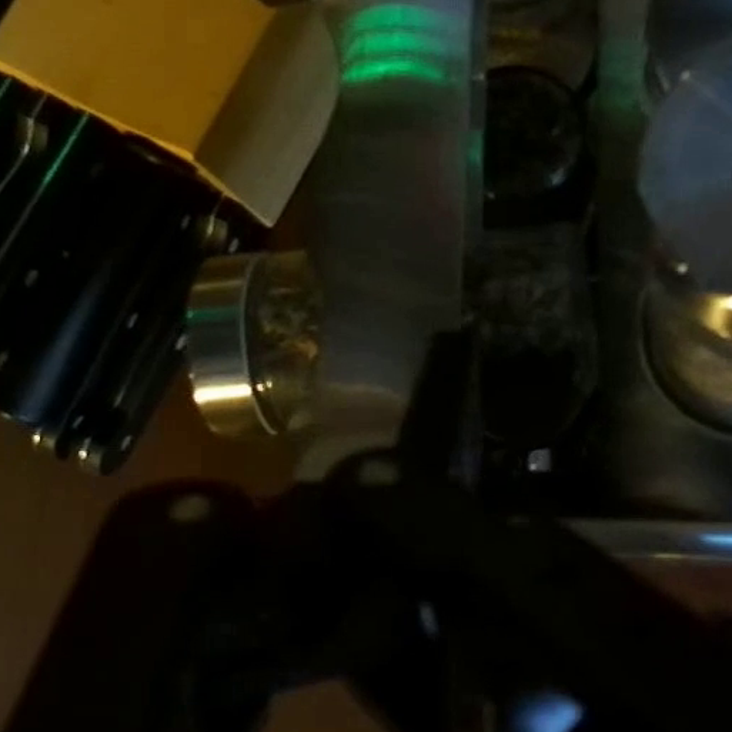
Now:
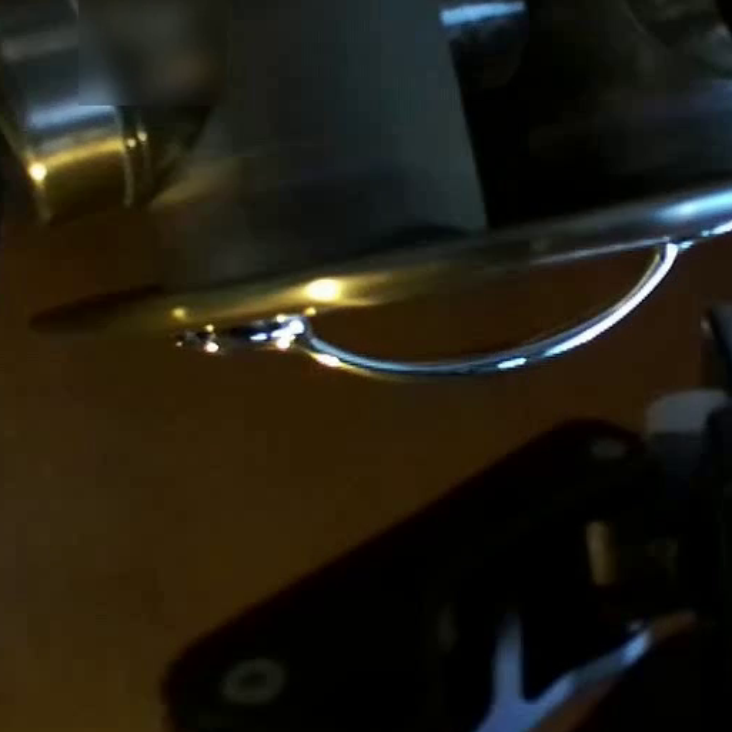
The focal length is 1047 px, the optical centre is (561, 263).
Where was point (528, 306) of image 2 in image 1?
hidden
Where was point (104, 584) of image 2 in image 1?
out of view
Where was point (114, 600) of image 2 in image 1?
out of view
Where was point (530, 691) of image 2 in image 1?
on the gripper
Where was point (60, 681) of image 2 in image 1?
out of view
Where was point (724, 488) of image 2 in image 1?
on the gripper
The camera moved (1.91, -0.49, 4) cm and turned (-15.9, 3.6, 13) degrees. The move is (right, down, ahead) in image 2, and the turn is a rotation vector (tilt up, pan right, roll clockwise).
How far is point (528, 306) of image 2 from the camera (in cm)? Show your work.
Same point in image 1: hidden, so can't triangulate
Depth ≈ 43.1 cm
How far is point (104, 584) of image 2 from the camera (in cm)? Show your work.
Same point in image 1: out of view, so can't triangulate
Depth ≈ 44.2 cm
